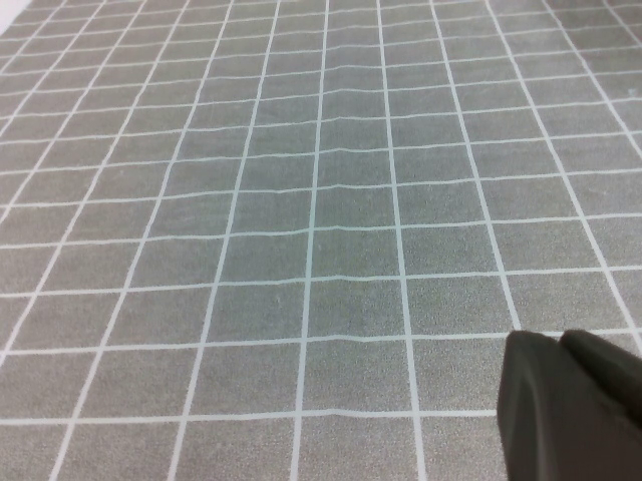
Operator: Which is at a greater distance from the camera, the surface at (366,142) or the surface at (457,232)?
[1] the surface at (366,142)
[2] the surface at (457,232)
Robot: 1
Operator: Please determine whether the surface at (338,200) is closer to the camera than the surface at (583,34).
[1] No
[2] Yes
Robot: 2
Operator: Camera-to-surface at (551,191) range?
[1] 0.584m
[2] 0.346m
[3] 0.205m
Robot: 2
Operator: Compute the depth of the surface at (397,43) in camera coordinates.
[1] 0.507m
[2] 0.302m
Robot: 1
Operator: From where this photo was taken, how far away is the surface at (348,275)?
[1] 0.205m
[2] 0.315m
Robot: 2
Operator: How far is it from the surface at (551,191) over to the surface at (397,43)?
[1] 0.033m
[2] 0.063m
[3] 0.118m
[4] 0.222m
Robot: 4
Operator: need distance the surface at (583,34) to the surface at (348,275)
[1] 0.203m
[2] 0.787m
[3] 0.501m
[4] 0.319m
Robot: 4
